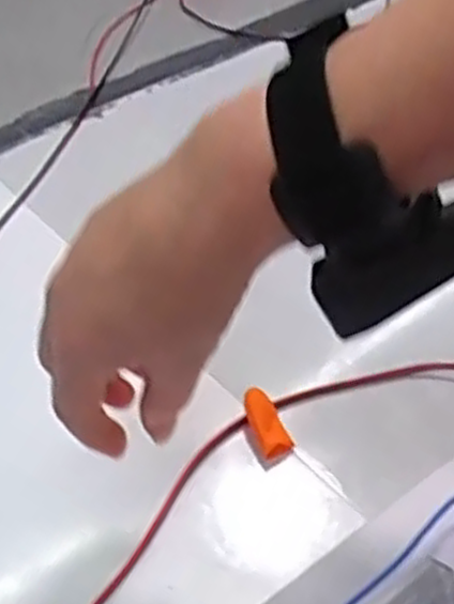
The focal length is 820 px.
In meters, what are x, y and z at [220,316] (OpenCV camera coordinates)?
(-0.002, 0.006, 0.311)

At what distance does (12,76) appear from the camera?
0.82 m

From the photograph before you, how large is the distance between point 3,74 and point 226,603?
588 mm

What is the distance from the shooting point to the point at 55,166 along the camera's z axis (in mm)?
668

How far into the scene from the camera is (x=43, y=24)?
852mm

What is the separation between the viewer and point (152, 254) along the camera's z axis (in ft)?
0.98

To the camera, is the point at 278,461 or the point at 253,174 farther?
the point at 278,461

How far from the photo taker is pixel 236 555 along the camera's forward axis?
42.0 cm

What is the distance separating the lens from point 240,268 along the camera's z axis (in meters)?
0.29

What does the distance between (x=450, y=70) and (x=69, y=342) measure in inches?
6.79

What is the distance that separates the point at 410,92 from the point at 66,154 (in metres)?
0.47

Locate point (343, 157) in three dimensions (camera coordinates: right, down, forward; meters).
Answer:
(0.036, -0.043, 0.259)

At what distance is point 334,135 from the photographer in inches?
10.16

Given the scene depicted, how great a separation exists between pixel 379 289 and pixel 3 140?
0.47m

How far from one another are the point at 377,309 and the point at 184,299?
72 mm

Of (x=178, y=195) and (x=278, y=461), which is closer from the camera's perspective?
(x=178, y=195)

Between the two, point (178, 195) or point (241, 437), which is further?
point (241, 437)

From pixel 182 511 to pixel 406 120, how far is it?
0.871 feet

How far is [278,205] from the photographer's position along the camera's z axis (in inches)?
10.66

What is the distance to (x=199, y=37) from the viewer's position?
0.81 metres

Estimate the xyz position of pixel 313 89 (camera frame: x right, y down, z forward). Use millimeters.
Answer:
(28, -65, 270)
